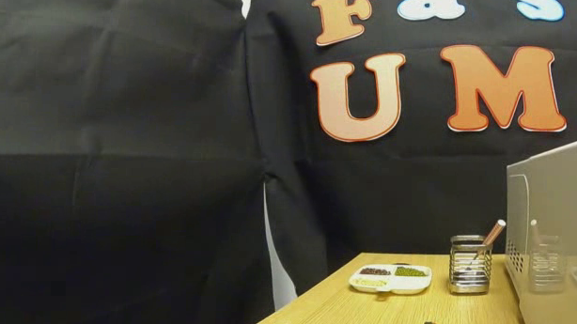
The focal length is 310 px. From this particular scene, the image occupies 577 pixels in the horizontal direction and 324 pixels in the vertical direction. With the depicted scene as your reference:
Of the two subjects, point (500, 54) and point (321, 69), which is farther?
point (321, 69)

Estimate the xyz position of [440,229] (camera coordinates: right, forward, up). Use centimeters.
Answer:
(45.7, 80.4, -22.8)

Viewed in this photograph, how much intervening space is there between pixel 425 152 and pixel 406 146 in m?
0.06

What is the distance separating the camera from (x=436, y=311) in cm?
37.1

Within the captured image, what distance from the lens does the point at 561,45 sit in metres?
0.59

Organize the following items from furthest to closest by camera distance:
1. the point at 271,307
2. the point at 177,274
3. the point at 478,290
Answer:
the point at 271,307 > the point at 177,274 > the point at 478,290

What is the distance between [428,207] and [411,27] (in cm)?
68.0

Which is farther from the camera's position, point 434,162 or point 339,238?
point 339,238

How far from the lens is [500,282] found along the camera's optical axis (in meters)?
0.45

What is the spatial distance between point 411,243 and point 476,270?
431 mm

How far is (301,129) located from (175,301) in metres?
0.75

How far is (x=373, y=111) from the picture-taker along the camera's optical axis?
0.91 metres

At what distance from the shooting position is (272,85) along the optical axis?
111.1 cm

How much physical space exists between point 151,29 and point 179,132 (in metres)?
0.38

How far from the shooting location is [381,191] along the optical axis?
89.9 centimetres

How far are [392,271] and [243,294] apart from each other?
0.54 m

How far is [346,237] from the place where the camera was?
0.98 m

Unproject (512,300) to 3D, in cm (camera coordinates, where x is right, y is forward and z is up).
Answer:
(36.8, 34.6, -25.8)

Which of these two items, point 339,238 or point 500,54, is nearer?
point 500,54

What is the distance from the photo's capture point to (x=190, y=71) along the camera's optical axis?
87.4 centimetres

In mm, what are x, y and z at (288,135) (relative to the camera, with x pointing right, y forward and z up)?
(0, 1086, 108)

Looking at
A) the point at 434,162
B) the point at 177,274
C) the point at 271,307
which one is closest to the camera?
the point at 177,274

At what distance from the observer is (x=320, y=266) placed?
1.05 metres
